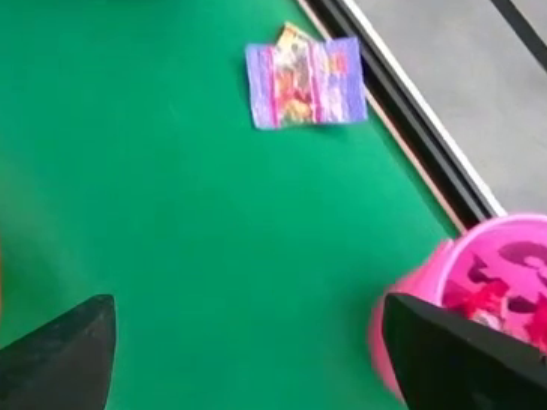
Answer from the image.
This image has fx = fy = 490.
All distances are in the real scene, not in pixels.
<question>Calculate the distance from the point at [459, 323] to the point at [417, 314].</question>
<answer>8 mm.</answer>
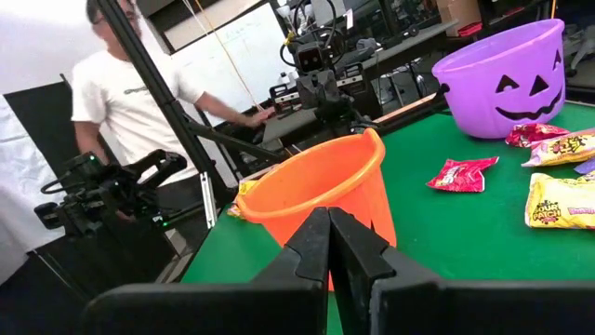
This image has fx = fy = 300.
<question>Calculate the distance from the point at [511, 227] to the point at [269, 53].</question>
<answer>2945 mm.</answer>
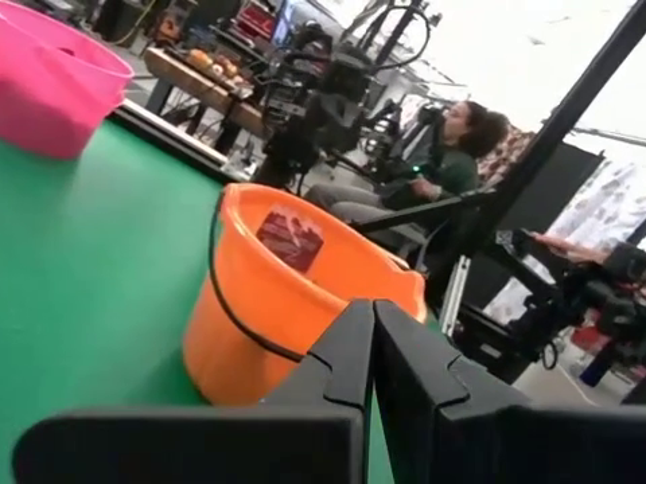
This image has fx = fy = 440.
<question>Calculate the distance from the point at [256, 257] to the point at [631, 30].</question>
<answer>758 mm.</answer>
